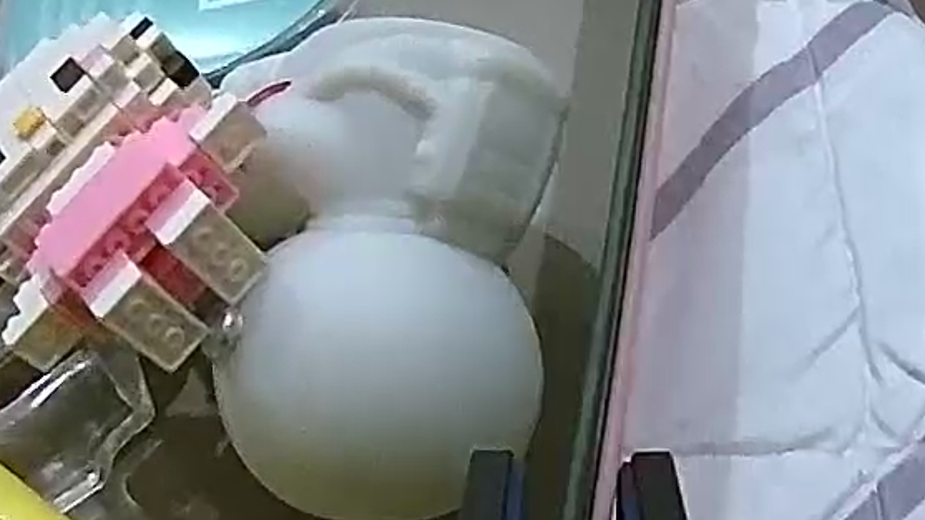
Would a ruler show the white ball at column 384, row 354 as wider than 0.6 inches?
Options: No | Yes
Yes
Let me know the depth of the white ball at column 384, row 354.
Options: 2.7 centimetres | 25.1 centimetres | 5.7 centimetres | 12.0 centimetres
12.0 centimetres
